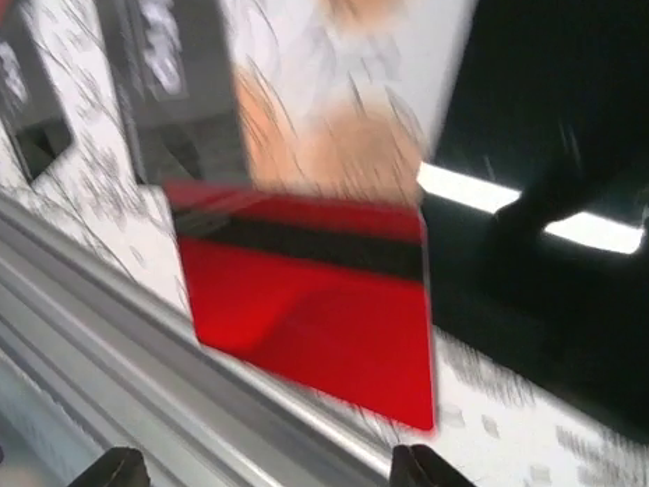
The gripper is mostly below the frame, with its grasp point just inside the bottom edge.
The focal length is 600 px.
how far forward along the approach axis is the red credit card at column 304, row 265 relative to the finger tips
(a) 12 centimeters (b) 6 centimeters (c) 3 centimeters
(b) 6 centimeters
